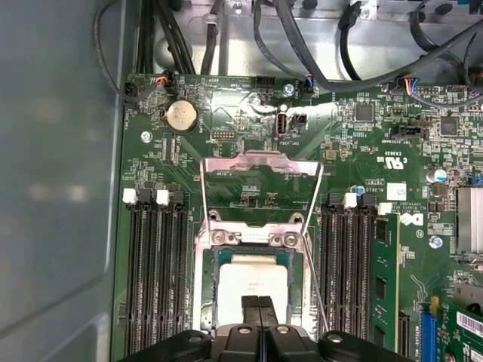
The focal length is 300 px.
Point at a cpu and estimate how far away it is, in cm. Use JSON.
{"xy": [253, 275], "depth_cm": 18.7}
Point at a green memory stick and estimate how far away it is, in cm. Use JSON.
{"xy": [385, 279], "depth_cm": 17.5}
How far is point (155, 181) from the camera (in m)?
0.199
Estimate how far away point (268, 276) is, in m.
0.187
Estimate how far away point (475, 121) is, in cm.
20.2
